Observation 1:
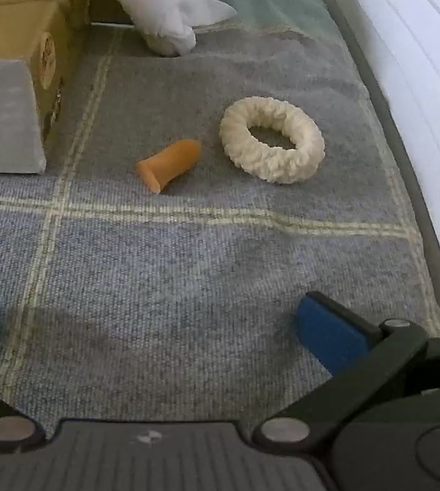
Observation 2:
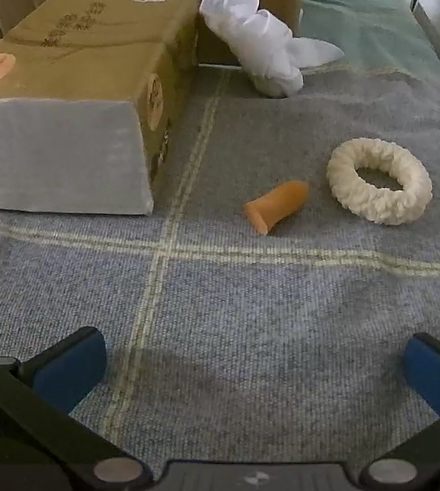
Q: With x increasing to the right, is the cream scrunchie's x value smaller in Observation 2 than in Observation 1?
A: no
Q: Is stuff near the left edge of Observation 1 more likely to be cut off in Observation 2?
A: no
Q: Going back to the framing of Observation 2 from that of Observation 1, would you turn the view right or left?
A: left
